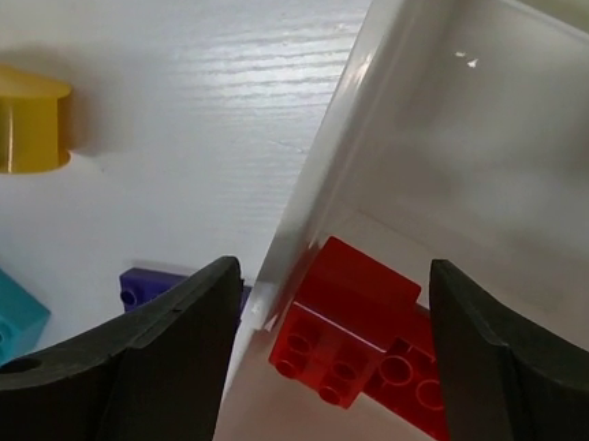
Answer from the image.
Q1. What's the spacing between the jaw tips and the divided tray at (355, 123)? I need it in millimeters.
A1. 41

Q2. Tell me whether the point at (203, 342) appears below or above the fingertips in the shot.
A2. below

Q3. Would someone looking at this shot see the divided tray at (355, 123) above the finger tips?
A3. yes

